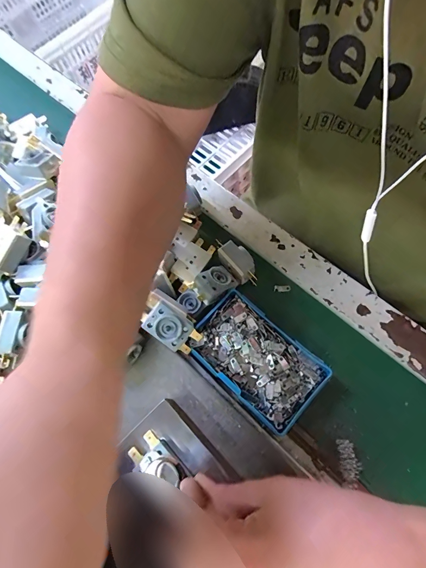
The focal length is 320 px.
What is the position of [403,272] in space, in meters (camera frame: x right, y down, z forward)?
(0.185, -0.011, 0.315)

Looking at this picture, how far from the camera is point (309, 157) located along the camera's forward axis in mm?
292

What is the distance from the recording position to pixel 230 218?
1.187 feet

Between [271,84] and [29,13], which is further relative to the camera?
[29,13]

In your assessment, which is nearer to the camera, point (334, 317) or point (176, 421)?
point (176, 421)

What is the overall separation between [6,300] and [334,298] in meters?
0.305

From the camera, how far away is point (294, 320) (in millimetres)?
328

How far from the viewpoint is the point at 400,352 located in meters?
0.291

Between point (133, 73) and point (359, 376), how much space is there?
299 millimetres

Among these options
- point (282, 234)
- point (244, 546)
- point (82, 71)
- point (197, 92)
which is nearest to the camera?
point (244, 546)

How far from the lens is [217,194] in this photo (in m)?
0.379

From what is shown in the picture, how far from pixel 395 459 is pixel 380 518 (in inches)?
5.21

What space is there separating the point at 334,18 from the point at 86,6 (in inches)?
47.62

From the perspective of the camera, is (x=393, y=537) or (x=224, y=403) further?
(x=224, y=403)

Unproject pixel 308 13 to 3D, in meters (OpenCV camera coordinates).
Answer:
(0.055, -0.156, 0.187)

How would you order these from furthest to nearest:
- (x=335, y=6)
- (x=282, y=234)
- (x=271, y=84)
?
(x=282, y=234) > (x=271, y=84) > (x=335, y=6)

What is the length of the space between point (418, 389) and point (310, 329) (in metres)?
0.102

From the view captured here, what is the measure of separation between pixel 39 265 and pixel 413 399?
35.5 cm

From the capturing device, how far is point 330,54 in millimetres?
210

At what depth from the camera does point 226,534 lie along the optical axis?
0.527 ft

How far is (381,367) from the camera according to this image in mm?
293

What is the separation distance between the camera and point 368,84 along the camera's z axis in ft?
0.683

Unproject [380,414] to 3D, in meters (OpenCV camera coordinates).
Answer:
(0.143, 0.112, 0.277)
